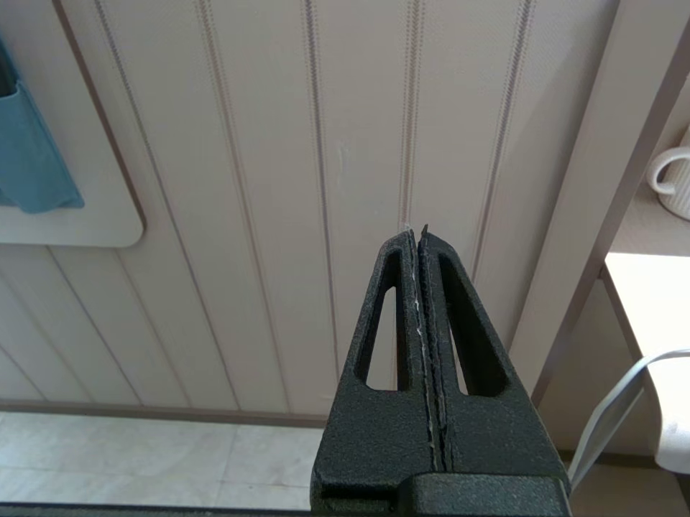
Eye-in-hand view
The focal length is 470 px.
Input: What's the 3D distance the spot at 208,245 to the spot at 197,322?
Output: 7.3 inches.
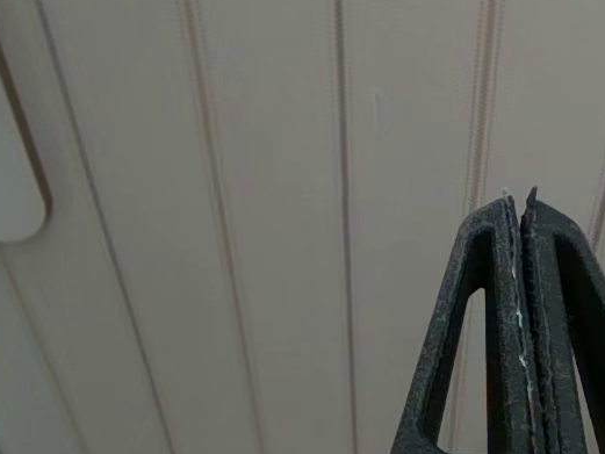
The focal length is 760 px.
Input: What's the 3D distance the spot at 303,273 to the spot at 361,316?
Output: 2.9 inches.
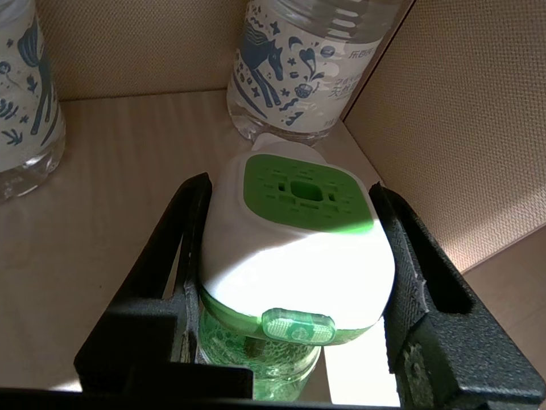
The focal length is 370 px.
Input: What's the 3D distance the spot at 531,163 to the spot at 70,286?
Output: 8.1 inches.
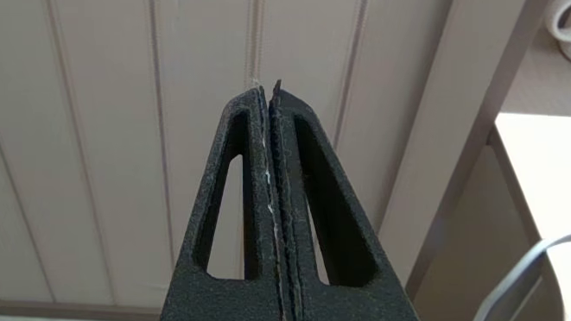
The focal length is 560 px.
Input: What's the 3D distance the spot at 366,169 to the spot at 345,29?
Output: 8.7 inches.
